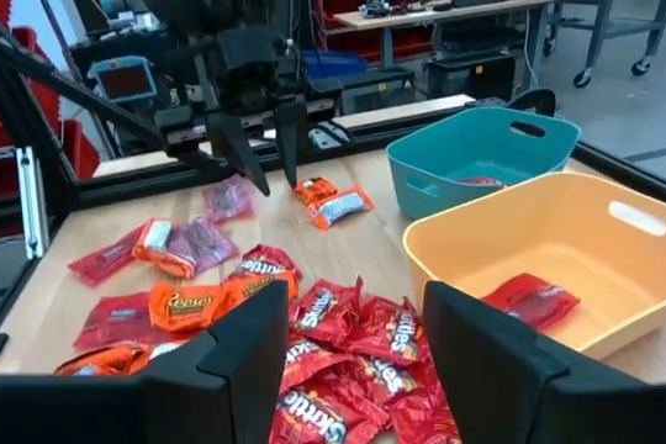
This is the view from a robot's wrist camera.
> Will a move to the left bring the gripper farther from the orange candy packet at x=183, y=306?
no
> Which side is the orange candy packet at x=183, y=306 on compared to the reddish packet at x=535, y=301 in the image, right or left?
left
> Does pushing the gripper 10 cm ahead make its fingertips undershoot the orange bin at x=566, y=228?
yes
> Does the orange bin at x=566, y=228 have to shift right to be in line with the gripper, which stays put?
no
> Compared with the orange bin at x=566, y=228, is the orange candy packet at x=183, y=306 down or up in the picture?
down
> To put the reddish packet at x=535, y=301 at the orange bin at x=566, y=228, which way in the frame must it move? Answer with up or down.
up
